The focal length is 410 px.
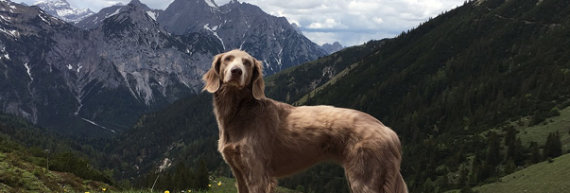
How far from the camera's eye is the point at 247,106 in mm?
7709

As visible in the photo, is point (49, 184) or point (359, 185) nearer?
point (359, 185)

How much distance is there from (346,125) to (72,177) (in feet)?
86.9

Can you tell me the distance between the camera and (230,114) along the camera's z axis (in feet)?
25.3

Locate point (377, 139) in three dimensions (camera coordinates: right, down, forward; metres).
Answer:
(1.52, 0.71, 6.75)

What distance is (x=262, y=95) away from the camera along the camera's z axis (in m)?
7.51

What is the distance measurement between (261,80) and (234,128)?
101 cm

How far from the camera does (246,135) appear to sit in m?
7.34

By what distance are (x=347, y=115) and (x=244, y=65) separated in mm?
2049

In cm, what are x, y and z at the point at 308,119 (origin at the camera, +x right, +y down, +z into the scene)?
(43, 42, 742)

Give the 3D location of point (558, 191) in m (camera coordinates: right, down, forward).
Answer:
(52.81, 18.38, 79.32)

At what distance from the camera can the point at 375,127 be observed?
697cm

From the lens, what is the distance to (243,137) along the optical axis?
7.36 m

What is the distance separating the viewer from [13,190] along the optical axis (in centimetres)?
2098

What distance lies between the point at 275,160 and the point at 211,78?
2039 millimetres

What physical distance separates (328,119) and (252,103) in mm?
1482

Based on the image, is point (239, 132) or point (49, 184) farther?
point (49, 184)

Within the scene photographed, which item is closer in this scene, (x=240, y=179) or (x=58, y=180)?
(x=240, y=179)

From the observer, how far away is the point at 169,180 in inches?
2281

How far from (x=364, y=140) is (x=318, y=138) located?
853 mm

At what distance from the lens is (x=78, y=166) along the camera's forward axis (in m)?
36.7
